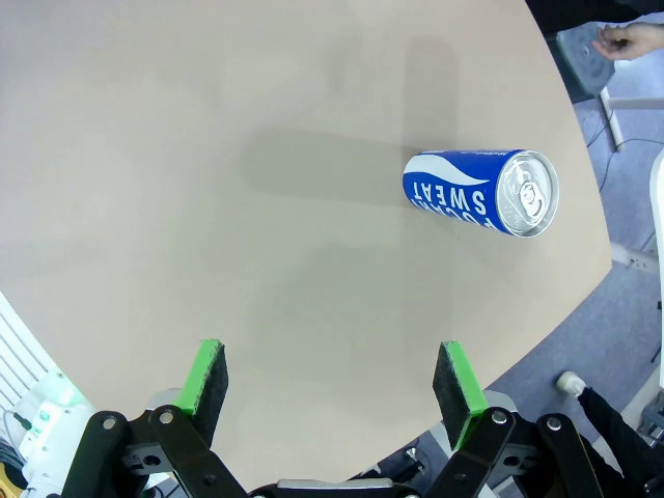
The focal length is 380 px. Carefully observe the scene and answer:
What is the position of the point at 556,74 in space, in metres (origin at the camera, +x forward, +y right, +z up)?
(0.324, 0.244, 0.200)

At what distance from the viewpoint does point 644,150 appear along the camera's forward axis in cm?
149.1

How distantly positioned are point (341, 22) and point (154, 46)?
0.503ft

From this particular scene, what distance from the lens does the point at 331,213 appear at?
1.003ft

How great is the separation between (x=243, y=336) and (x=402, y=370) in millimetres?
162

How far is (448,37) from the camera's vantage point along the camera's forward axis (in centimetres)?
29.0

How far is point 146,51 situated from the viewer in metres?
0.237

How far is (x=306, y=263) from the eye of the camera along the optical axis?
1.019 feet

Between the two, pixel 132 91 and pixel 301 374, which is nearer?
pixel 132 91

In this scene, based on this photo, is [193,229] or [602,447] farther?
[602,447]

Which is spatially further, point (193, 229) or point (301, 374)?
point (301, 374)

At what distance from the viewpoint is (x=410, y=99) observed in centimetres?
29.7

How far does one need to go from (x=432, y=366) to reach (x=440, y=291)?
85 millimetres

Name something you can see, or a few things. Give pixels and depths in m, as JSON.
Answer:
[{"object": "can", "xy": [478, 192], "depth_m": 0.208}]

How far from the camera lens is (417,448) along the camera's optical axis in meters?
1.568

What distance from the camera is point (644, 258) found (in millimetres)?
620

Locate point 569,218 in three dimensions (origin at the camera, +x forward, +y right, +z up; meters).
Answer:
(0.371, 0.270, 0.044)

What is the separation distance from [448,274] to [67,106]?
0.372 m
